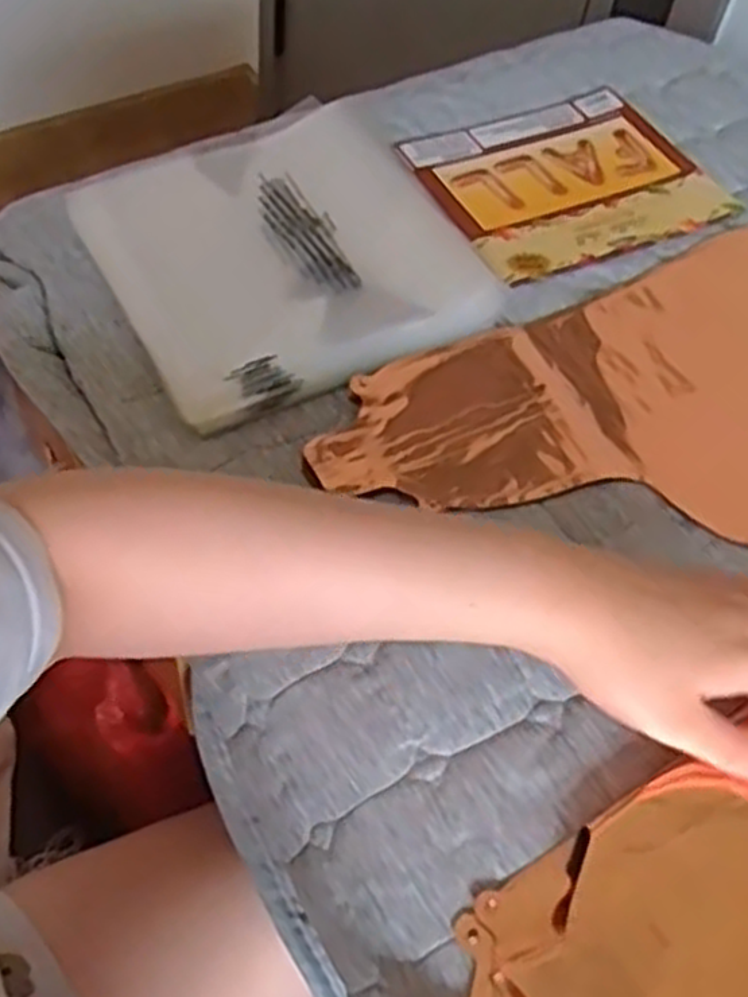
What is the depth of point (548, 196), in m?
0.682
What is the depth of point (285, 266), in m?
0.602
